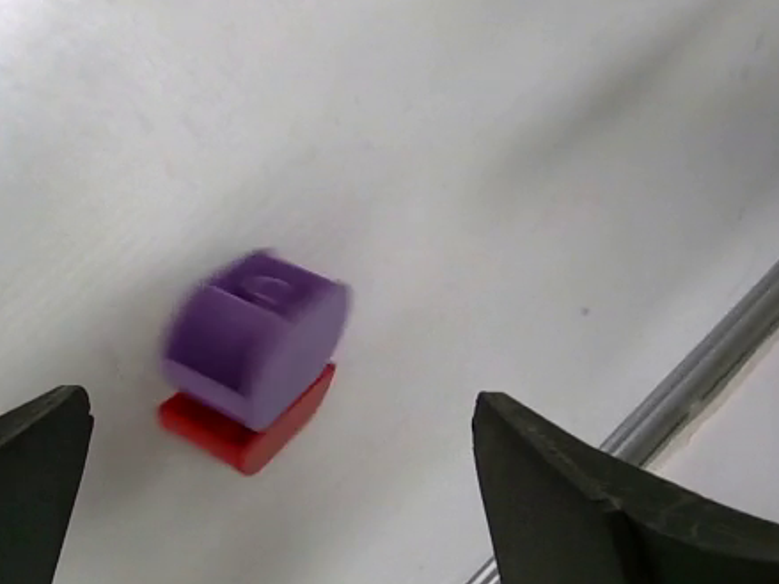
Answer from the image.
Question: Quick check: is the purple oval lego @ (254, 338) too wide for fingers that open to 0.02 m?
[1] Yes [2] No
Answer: [1] Yes

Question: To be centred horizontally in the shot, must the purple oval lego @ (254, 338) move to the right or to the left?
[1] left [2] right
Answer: [2] right

